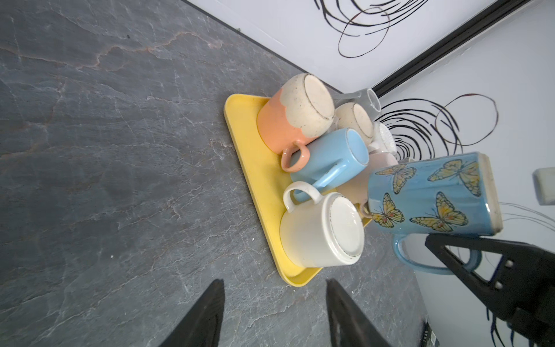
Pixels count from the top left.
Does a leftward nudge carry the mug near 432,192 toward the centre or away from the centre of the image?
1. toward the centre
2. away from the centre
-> 1
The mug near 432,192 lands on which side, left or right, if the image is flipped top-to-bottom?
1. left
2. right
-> 2
